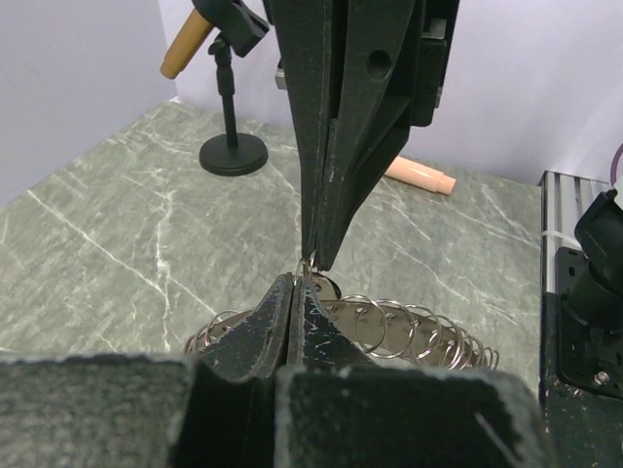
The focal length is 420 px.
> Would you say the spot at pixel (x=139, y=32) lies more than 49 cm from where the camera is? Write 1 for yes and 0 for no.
1
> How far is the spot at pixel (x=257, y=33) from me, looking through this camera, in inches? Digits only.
21.0
